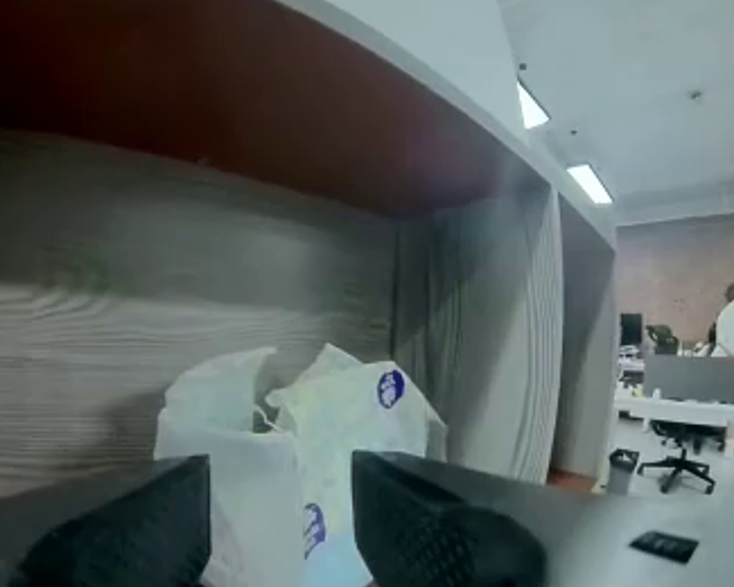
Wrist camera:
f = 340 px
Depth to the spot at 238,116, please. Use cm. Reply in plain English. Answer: The spot at 238,116 lies at roughly 13.6 centimeters from the camera.
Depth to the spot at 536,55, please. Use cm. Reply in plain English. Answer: The spot at 536,55 lies at roughly 197.9 centimeters from the camera.
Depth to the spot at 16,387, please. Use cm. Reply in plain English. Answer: The spot at 16,387 lies at roughly 11.2 centimeters from the camera.
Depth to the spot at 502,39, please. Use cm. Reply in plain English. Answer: The spot at 502,39 lies at roughly 58.1 centimeters from the camera.
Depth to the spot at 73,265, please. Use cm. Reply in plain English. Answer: The spot at 73,265 lies at roughly 13.4 centimeters from the camera.
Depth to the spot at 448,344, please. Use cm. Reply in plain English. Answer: The spot at 448,344 lies at roughly 25.8 centimeters from the camera.
